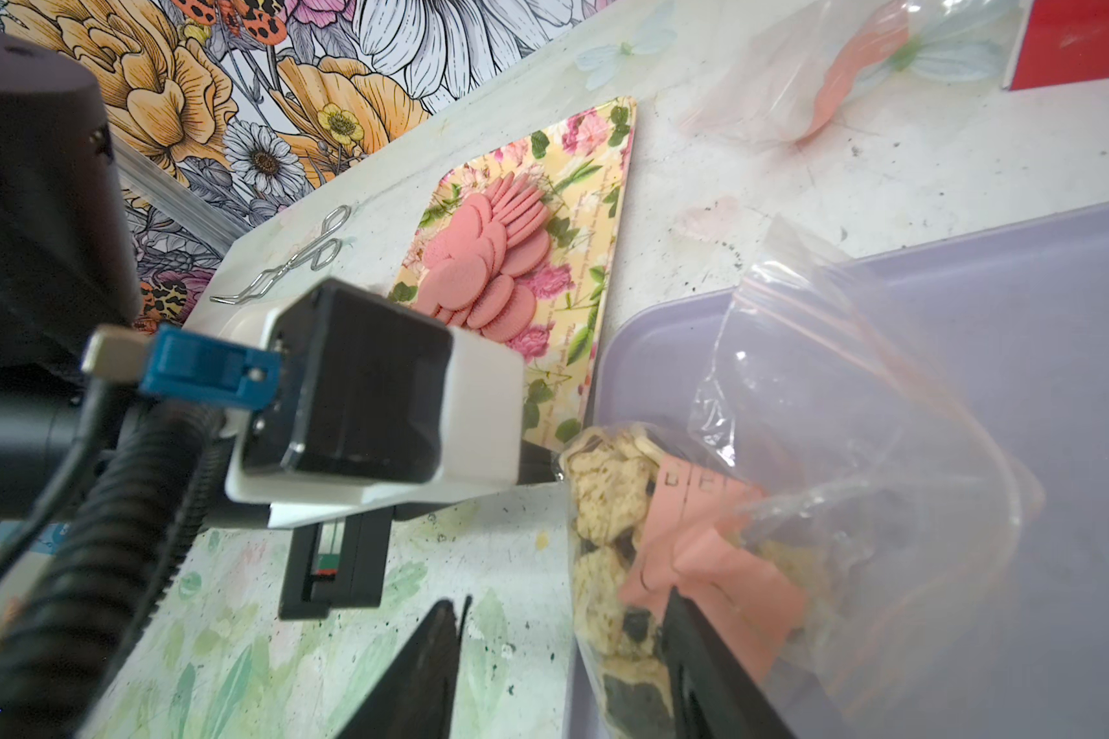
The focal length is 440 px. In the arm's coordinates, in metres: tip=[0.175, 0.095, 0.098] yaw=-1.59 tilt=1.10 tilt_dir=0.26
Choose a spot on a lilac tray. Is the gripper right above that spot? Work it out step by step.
Lilac tray: pixel (1051, 308)
Where the gripper would land: (637, 630)
Error right in the picture ≈ 0.149 m
Error up in the picture ≈ 0.096 m
Picture right, in the arm's axes = (cos(yaw), sin(yaw)) = (cos(-1.59), sin(-1.59)) = (-0.019, -1.000)
Picture up, in the arm's axes = (-sin(yaw), cos(yaw)) = (1.000, -0.019)
Move = error right × picture right + error up × picture up = 0.149 × (-0.019, -1.000) + 0.096 × (1.000, -0.019) = (0.093, -0.151) m
Target = tip + move = (0.175, 0.095) + (0.093, -0.151) = (0.268, -0.056) m
Distance to move = √(0.093² + (-0.151)²) = 0.177 m
Lined up (within 0.02 m)? 0.177 ≥ 0.02, so no
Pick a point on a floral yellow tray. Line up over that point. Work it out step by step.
Floral yellow tray: pixel (576, 157)
Where the gripper would land: (637, 630)
Error right in the picture ≈ -0.044 m
Error up in the picture ≈ 0.322 m
Picture right, in the arm's axes = (cos(yaw), sin(yaw)) = (cos(-1.59), sin(-1.59)) = (-0.019, -1.000)
Picture up, in the arm's axes = (-sin(yaw), cos(yaw)) = (1.000, -0.019)
Move = error right × picture right + error up × picture up = -0.044 × (-0.019, -1.000) + 0.322 × (1.000, -0.019) = (0.323, 0.038) m
Target = tip + move = (0.175, 0.095) + (0.323, 0.038) = (0.498, 0.133) m
Distance to move = √(0.323² + 0.038²) = 0.325 m
Lined up before the move (within 0.02 m)? 0.325 ≥ 0.02, so no
